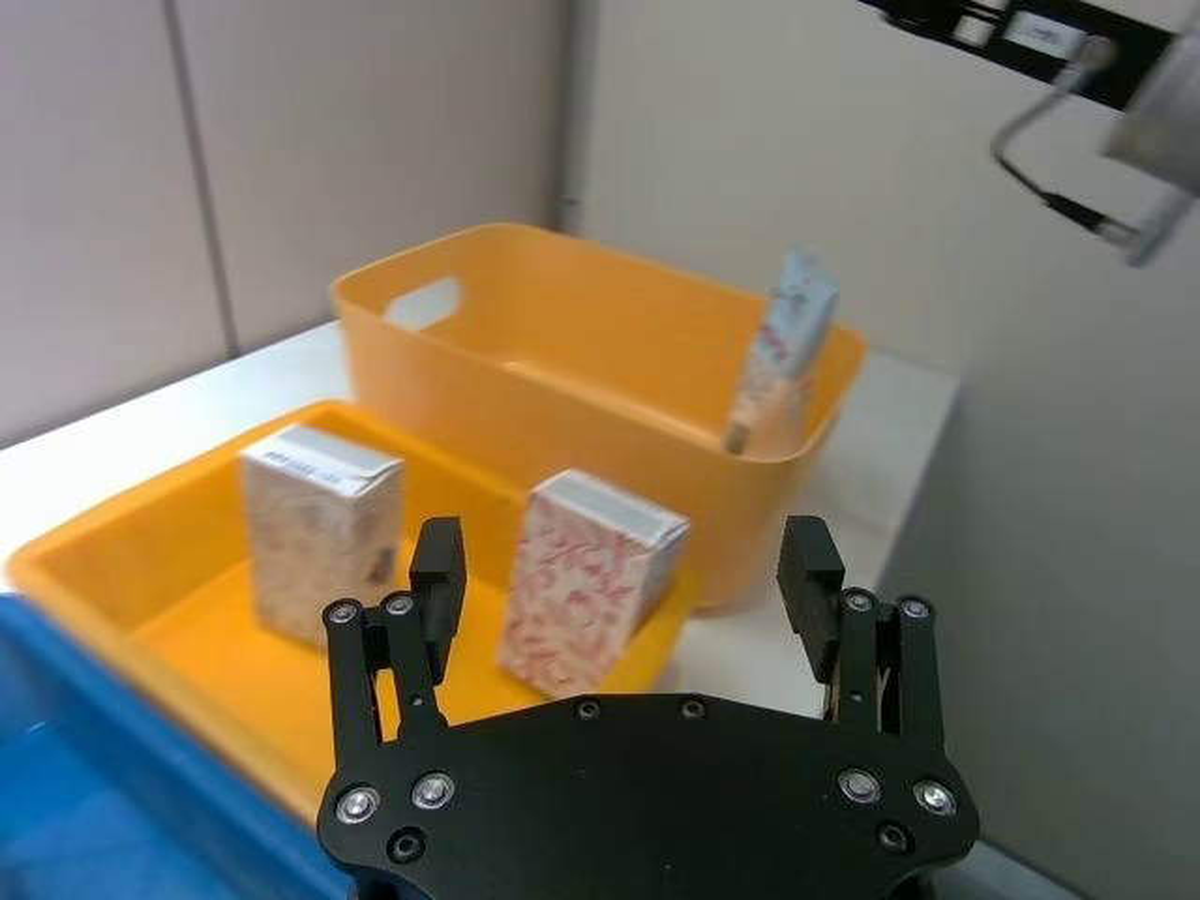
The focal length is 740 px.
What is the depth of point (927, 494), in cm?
70.2
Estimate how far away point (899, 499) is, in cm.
50.2
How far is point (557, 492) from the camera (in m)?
0.31
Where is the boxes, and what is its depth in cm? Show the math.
Position in the image: (585, 600)
Endpoints: (514, 560), (644, 619)
Size in pixels = √((644 - 514)² + (619 - 560)²) = 143 px
True size ≈ 6.1 cm
Depth = focal length × true size / size in pixels = 740 × 6.1 / 143 = 31.6 cm
